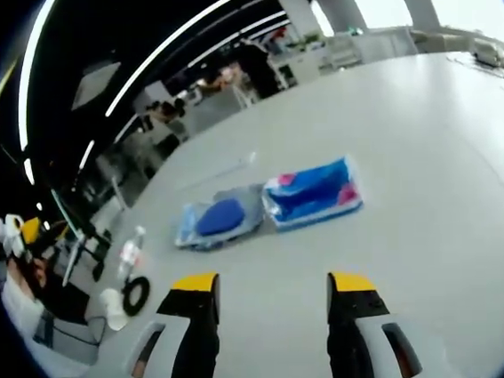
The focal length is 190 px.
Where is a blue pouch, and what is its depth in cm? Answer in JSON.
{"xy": [315, 195], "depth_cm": 26.2}
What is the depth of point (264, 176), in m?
0.381
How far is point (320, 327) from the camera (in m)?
0.145
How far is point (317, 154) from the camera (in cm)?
35.0
